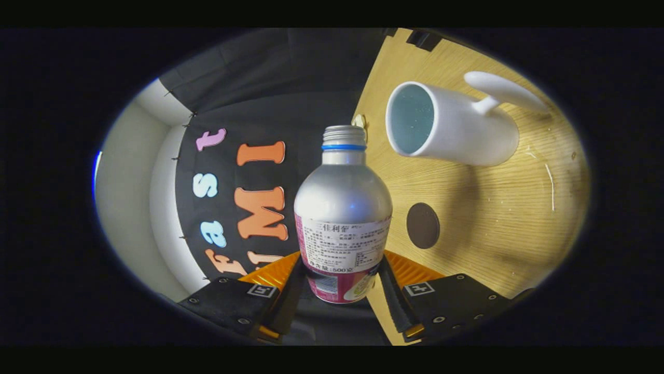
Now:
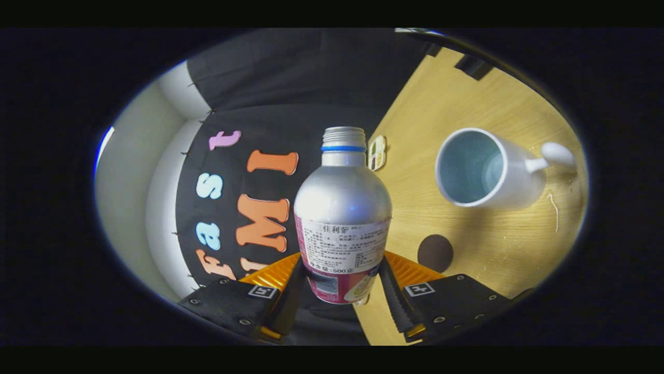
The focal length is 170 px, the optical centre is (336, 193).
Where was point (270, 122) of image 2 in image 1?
[252, 116]
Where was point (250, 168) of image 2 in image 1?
[240, 162]
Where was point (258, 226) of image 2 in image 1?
[257, 217]
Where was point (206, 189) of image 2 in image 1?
[202, 189]
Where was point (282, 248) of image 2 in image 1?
[284, 236]
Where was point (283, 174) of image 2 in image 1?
[273, 163]
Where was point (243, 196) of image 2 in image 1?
[238, 190]
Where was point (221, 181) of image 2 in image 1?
[215, 179]
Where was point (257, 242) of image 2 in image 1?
[259, 233]
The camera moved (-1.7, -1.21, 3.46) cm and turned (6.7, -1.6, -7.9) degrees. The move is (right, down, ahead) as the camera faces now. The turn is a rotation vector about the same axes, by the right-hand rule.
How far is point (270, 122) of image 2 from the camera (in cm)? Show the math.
Same point in image 1: (252, 116)
Lens distortion: too large to triangulate
Depth ≈ 89.7 cm
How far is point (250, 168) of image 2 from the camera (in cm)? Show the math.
Same point in image 1: (240, 162)
Lens distortion: too large to triangulate
Depth ≈ 89.6 cm
